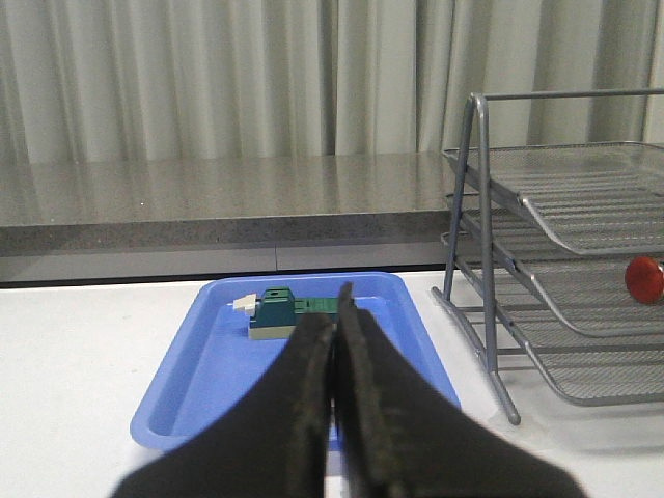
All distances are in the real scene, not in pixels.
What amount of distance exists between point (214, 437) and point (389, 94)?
124.1 cm

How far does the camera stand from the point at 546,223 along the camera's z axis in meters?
0.39

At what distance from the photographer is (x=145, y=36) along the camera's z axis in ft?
3.99

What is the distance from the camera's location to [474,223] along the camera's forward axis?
533 millimetres

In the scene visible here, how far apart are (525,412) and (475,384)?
5.5 cm

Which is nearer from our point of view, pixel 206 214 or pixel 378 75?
pixel 206 214

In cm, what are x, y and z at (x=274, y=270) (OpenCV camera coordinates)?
(-8.9, 6.7, 77.3)

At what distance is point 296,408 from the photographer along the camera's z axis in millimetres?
78

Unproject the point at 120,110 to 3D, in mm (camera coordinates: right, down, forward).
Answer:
(-544, -296, 1314)

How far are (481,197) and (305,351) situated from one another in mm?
401

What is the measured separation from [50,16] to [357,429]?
1.43 meters

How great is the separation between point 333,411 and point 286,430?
0.04 metres

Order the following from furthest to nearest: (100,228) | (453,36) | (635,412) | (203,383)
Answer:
(453,36)
(100,228)
(203,383)
(635,412)

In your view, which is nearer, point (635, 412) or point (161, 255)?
point (635, 412)

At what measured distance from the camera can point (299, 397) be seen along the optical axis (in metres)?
0.08

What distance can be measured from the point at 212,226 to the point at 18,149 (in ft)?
2.80

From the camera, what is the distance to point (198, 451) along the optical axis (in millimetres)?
67

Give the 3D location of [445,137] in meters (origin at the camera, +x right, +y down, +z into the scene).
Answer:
(0.287, -0.225, 1.298)

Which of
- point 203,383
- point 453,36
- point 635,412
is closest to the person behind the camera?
point 635,412

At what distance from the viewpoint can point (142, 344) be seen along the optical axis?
582mm

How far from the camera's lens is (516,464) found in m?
0.06

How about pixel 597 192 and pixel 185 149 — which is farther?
pixel 185 149

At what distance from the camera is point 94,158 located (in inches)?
51.14
